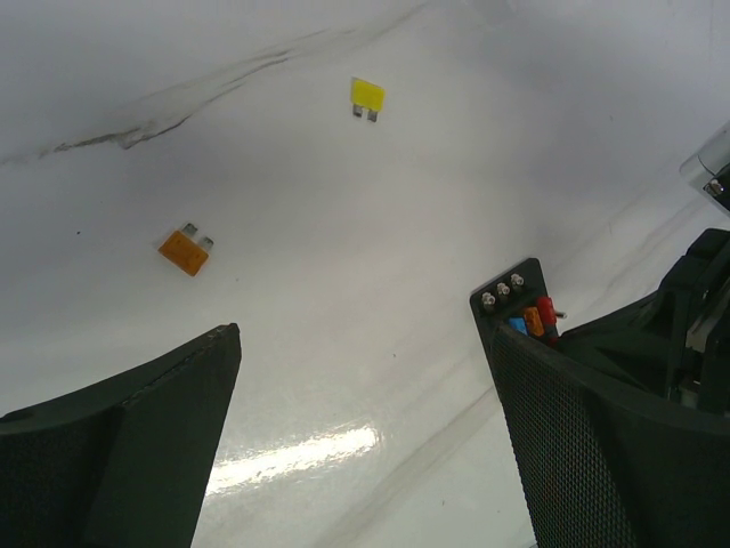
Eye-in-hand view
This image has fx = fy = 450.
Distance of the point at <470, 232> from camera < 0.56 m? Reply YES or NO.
YES
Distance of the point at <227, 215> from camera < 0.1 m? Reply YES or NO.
NO
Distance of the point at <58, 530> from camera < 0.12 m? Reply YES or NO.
YES
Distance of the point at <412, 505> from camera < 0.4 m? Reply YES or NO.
YES
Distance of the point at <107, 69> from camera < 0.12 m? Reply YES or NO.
NO
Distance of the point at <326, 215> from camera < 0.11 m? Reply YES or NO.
NO
